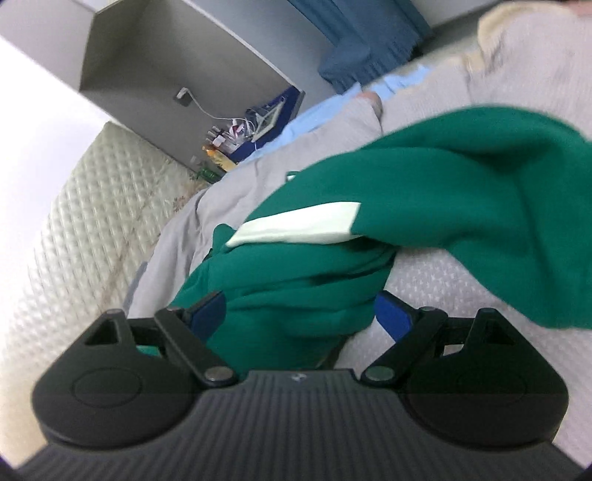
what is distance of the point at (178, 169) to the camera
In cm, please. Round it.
112
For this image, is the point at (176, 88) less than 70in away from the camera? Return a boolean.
true
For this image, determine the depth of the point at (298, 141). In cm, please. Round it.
47
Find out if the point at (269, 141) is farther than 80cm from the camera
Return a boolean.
true
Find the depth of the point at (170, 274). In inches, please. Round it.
24
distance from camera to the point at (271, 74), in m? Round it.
1.11
